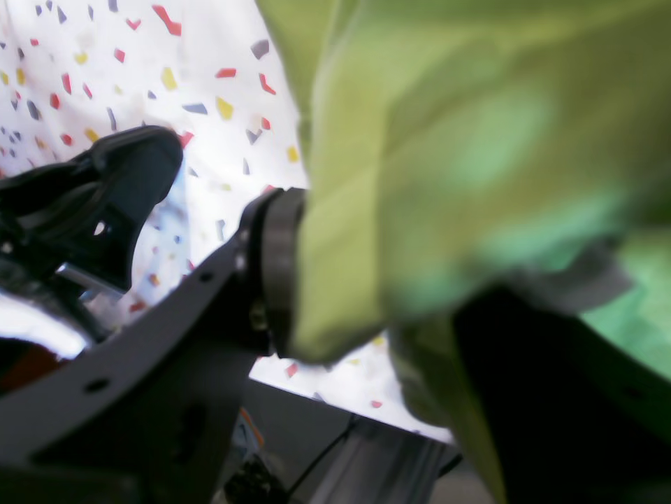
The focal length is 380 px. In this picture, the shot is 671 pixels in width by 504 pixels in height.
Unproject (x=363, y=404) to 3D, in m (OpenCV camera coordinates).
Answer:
(0.018, 0.094, 0.236)

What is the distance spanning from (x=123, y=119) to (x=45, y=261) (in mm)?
100

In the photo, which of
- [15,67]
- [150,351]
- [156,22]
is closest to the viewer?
[150,351]

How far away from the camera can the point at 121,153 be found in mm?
214

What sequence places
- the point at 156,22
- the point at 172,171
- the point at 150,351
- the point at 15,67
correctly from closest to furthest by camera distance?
the point at 150,351 → the point at 156,22 → the point at 172,171 → the point at 15,67

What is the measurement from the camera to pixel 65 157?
0.297 metres

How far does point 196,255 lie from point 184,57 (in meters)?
0.125

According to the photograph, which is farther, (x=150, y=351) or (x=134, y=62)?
(x=134, y=62)

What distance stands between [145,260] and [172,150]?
0.113 meters

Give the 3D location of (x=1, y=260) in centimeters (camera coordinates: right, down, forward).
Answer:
(-15.9, 0.4, 19.2)

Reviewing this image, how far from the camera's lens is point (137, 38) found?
8.35 inches

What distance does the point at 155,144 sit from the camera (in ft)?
0.726

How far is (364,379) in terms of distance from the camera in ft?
0.768

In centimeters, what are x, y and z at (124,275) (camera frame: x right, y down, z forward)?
(-12.1, 1.4, 22.9)

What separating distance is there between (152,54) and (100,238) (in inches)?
4.05

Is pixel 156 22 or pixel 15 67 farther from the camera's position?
pixel 15 67

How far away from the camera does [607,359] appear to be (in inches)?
2.37

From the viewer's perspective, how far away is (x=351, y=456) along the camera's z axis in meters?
0.285

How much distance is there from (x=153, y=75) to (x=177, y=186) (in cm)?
6.5

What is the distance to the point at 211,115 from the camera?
212 millimetres

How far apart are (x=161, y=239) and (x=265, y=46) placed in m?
0.165

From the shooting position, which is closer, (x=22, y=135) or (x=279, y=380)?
(x=279, y=380)

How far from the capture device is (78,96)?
0.847 ft
